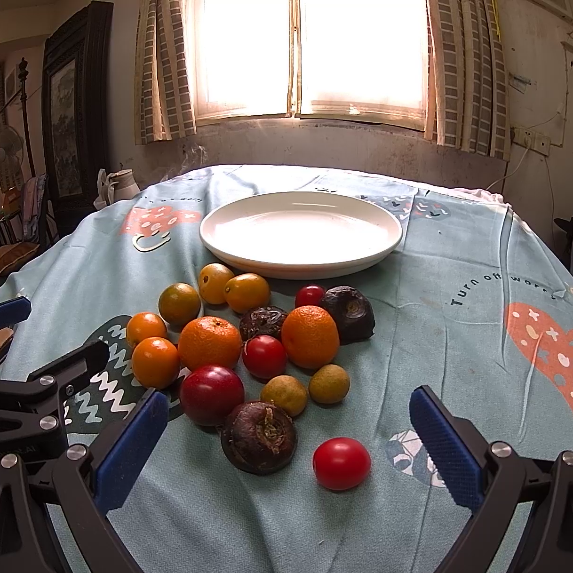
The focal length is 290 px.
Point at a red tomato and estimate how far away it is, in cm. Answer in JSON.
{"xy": [340, 459], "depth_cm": 13.1}
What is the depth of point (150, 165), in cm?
130.2
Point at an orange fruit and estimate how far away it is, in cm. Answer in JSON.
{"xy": [308, 330], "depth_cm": 19.5}
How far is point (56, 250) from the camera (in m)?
0.383
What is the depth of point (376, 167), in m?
1.057
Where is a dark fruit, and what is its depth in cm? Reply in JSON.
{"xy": [259, 436], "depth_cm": 14.2}
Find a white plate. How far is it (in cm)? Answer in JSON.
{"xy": [290, 234], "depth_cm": 37.8}
